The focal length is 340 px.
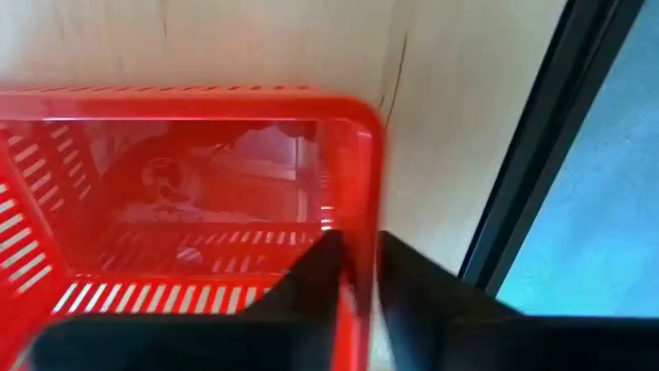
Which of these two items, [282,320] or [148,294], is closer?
[282,320]

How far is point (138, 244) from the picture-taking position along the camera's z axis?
0.144 metres

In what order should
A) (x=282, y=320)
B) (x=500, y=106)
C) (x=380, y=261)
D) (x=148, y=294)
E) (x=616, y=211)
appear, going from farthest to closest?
1. (x=616, y=211)
2. (x=148, y=294)
3. (x=500, y=106)
4. (x=380, y=261)
5. (x=282, y=320)

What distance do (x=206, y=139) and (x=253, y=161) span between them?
1.8cm

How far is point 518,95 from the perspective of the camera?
0.116 metres

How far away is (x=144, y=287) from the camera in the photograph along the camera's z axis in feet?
0.470

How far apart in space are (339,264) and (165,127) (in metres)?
0.082

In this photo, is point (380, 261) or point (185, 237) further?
point (185, 237)

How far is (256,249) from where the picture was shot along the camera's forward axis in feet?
0.470

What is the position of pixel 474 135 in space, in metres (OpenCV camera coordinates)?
(0.053, -0.018, 0.124)

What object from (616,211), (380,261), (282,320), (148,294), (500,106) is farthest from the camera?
(616,211)

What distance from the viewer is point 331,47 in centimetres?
11.1

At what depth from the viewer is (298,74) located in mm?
116

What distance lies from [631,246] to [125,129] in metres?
0.951

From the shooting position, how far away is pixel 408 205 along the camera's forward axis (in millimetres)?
142

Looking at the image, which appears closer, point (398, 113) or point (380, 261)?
point (380, 261)

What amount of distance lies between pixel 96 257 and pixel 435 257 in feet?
0.483

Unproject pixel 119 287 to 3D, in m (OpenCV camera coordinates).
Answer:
(-0.088, 0.043, 0.143)

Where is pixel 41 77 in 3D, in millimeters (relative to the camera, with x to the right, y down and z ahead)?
(-100, -38, 119)

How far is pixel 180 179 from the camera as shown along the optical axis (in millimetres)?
131

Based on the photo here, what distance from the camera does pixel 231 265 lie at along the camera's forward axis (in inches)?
5.71

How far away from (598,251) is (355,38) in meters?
0.850

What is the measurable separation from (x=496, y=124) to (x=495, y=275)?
0.075 metres
